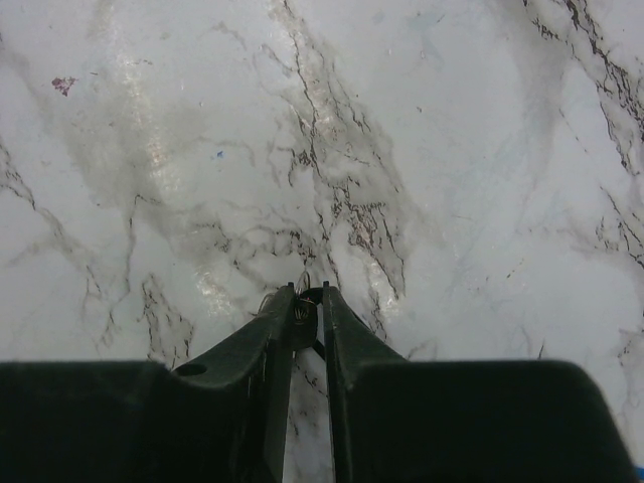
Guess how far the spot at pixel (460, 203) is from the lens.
16 cm.
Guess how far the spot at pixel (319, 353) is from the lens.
16 cm.
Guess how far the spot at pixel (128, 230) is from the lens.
15 cm.
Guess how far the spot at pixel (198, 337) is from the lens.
16 cm.
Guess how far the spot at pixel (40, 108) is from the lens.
15 cm.
